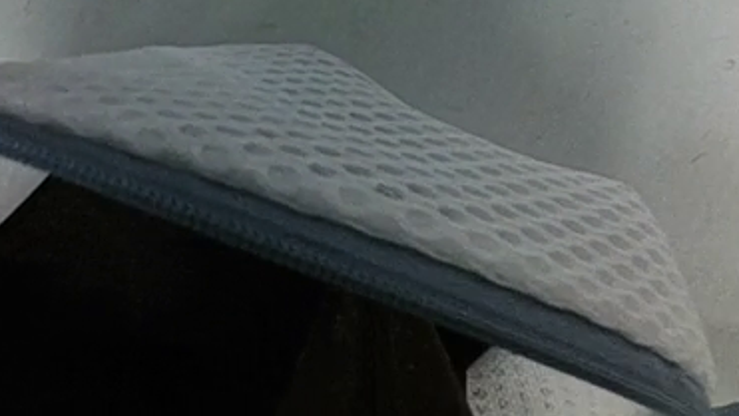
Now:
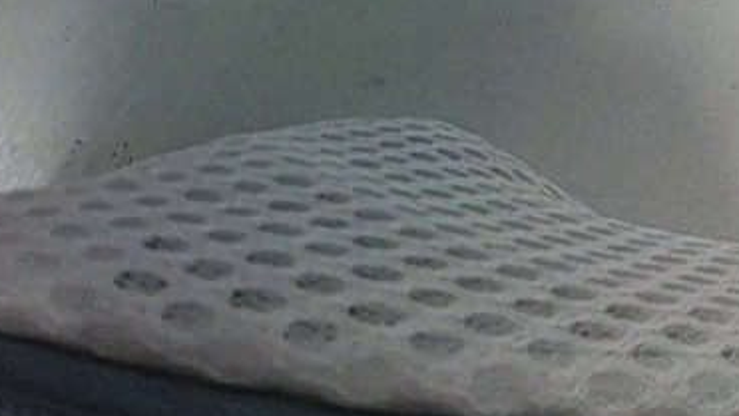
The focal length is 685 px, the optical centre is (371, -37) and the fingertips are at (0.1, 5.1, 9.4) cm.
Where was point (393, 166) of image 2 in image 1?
[271, 74]
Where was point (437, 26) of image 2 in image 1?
out of view
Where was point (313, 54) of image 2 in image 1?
[218, 8]
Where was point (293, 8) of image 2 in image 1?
out of view
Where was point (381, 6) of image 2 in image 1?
out of view
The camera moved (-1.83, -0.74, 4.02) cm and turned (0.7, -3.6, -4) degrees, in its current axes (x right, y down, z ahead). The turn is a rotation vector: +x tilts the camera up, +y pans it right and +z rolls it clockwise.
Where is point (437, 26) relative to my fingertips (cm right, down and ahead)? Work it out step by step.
In image 1: out of view, so can't triangulate
Estimated depth ≈ 14.5 cm
Right of the camera = (x - centre x) * depth / focal length = (437 - 371) * 14.5 / 685 = 1.4 cm
Down from the camera = (y - centre y) * depth / focal length = (26 - (-37)) * 14.5 / 685 = 1.3 cm
From the fingertips = (right, down, depth) - fingertips = (1.4, 1.3, 14.5) - (0.1, 5.1, 9.4) = (1.3, -3.8, 5.1) cm
Between the fingers? no
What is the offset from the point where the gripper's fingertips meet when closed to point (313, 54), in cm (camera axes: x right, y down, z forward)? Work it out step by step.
In image 1: (218, 8)
Lens distortion: small
With the camera's turn undone = (218, 8) rotated by (-0.7, 3.6, 4) degrees = (259, 7)
Parallax in x = 259 - 313 = -54 px
Pixels from centre = 259 - 371 = -112 px
Depth = (focal length * move right - pixels from centre * move ahead) / parallax = (685 * (-1.83) - (-112) * 4.02) / (-54) = (-1253.55 - (-450.24)) / (-54) = -803.31 / (-54) = 14.9 cm
Right of the camera = (x - centre x) * depth / focal length = (313 - 371) * 14.9 / 685 = -1.3 cm
Down from the camera = (y - centre y) * depth / focal length = (54 - (-37)) * 14.9 / 685 = 2.0 cm
From the fingertips = (right, down, depth) - fingertips = (-1.3, 2.0, 14.9) - (0.1, 5.1, 9.4) = (-1.4, -3.1, 5.5) cm
Between the fingers? no
